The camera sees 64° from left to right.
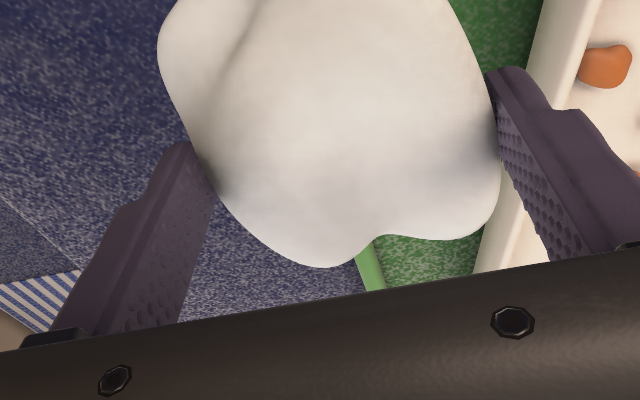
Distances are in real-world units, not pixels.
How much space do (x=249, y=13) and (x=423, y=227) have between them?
90mm

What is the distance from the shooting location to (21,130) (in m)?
0.38

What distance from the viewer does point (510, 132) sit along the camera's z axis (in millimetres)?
120

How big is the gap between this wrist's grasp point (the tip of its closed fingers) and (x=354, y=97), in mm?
36

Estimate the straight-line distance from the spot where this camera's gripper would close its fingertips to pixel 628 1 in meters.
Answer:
0.22

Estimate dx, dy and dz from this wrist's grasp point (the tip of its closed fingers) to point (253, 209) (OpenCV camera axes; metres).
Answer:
(-0.026, 0.022, 0.001)

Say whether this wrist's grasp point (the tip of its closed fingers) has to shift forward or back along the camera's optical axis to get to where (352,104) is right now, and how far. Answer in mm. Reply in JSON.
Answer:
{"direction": "back", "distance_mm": 33}

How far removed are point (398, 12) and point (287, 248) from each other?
0.09 metres

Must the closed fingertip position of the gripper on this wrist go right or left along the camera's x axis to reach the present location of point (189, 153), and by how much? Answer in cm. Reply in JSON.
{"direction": "left", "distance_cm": 4.4}

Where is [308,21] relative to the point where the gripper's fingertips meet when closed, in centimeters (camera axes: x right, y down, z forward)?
(-0.8, -1.7, -5.0)

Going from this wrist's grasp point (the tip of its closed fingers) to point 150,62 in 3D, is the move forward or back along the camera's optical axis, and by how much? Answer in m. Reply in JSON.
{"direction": "forward", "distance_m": 0.187}

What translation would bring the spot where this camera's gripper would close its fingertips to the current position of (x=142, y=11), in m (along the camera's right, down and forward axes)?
(-0.115, -0.097, 0.161)

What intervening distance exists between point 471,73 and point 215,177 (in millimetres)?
76

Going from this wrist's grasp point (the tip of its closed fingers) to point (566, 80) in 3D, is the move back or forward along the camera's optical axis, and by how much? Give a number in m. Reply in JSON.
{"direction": "forward", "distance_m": 0.112}

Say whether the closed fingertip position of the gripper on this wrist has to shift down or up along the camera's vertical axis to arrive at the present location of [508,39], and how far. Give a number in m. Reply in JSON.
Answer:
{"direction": "up", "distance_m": 0.079}

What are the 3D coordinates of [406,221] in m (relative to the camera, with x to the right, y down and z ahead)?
(0.028, 0.007, 0.162)

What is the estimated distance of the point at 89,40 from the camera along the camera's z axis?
32.6 cm

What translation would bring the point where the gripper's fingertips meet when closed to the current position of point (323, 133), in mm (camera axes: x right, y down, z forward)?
(-5, 3, -25)

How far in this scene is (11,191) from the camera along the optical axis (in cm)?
42.8

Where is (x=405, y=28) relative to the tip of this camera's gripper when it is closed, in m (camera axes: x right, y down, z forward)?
(0.011, -0.015, -0.050)
